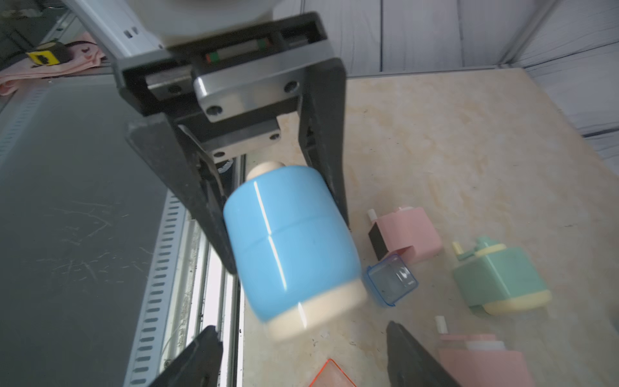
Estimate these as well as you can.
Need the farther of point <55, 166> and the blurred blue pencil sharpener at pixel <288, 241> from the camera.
point <55, 166>

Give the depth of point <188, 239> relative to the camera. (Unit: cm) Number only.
34.4

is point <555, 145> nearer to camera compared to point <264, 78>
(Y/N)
N

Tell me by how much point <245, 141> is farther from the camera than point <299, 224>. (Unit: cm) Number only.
4.0

